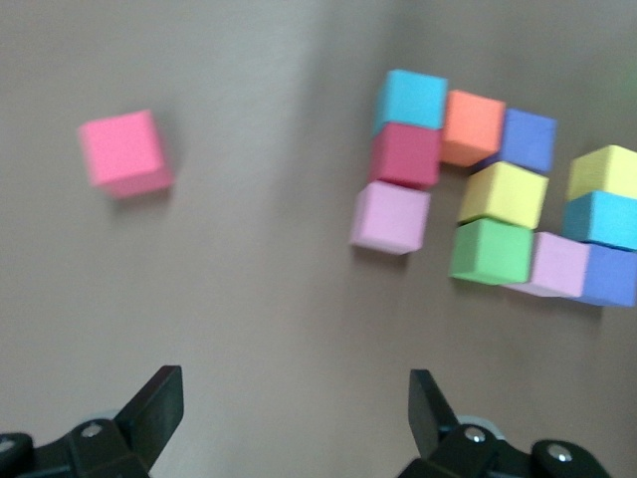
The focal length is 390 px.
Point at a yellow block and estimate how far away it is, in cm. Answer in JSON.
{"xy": [508, 193], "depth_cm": 41.8}
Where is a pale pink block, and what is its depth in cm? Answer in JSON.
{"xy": [126, 164], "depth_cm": 36.9}
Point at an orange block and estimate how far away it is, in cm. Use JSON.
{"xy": [474, 119], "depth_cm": 42.5}
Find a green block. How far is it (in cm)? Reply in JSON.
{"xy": [492, 249], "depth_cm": 41.2}
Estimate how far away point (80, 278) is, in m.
0.407
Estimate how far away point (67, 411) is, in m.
0.393
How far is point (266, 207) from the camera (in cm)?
44.2
